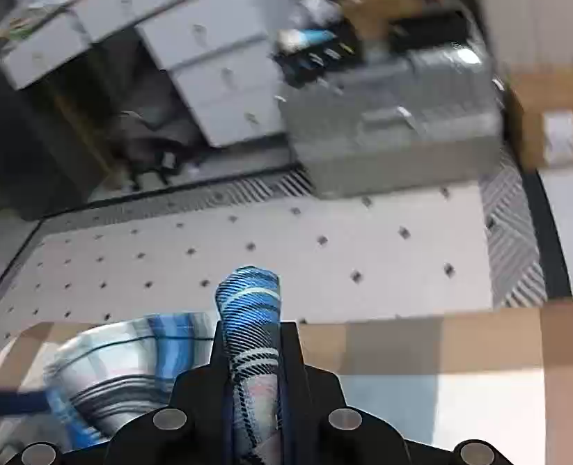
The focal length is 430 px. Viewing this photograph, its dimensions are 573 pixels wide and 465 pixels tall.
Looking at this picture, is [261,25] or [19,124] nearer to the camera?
[261,25]

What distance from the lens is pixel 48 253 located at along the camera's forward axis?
148.3 centimetres

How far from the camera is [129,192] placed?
1.549 meters

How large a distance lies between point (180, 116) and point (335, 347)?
1.233 meters

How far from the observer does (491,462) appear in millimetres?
65

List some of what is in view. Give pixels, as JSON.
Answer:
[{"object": "plaid shirt", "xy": [251, 297]}]

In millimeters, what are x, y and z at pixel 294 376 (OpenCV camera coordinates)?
(2, 35, 99)

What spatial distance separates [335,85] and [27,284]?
4.244 ft

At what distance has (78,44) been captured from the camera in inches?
42.13

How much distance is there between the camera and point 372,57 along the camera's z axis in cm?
78.1

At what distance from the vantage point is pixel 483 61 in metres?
0.697

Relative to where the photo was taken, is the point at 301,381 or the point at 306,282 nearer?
the point at 301,381

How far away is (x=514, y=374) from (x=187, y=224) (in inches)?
44.76

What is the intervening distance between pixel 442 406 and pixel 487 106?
706mm

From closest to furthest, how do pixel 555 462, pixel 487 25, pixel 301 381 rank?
pixel 301 381 → pixel 555 462 → pixel 487 25

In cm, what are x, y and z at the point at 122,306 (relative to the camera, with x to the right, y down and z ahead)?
(-44.7, 20.6, 110.4)

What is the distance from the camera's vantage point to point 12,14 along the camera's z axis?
1208 millimetres

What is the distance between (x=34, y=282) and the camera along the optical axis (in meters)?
1.363
